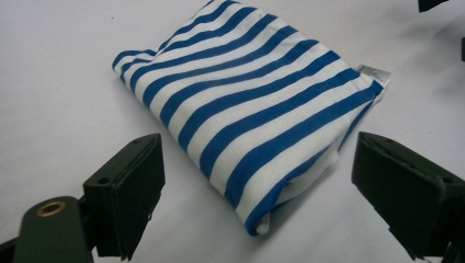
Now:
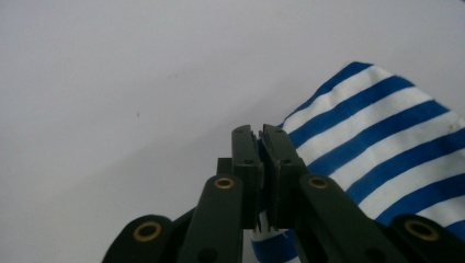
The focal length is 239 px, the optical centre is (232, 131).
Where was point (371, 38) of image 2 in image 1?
out of view
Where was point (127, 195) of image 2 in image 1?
[100, 56]
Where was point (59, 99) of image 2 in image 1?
[47, 11]
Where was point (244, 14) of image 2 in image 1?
out of view
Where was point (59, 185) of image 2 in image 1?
[46, 52]
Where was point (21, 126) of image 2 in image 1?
[15, 24]
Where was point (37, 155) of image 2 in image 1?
[28, 38]
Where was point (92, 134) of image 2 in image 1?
[73, 27]
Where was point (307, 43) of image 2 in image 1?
out of view
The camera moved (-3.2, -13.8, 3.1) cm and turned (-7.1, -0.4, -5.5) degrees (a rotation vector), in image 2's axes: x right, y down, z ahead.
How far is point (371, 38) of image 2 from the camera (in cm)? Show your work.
Match in image 1: out of view, so can't triangulate
Estimated depth ≈ 27.2 cm
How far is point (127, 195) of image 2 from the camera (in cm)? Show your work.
Match in image 1: (100, 56)
Lens distortion: small
With the camera's turn undone = (100, 56) rotated by (7.1, 0.4, 5.5) degrees = (105, 9)
Parallax in y = 9 - 195 = -186 px
Pixels from centre = 9 - 131 = -122 px
Depth = (focal length × move down - pixels from centre × move ahead) / parallax = (239 × (-13.8) - (-122) × 3.1) / (-186) = (-3298.2 - (-378.2)) / (-186) = -2920 / (-186) = 15.7 cm
